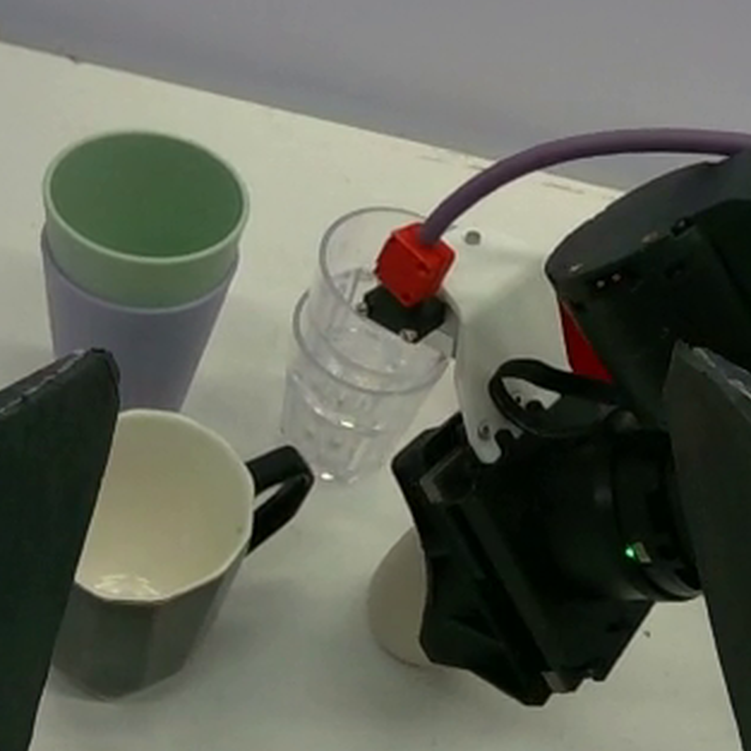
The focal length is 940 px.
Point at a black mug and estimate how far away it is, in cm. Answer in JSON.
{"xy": [176, 519], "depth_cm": 37.0}
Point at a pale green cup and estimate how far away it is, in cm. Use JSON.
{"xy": [145, 207], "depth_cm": 44.2}
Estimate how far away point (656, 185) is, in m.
0.250
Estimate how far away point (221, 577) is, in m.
0.342
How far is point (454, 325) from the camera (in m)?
0.297
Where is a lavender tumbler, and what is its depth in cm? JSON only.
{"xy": [157, 344], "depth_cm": 41.5}
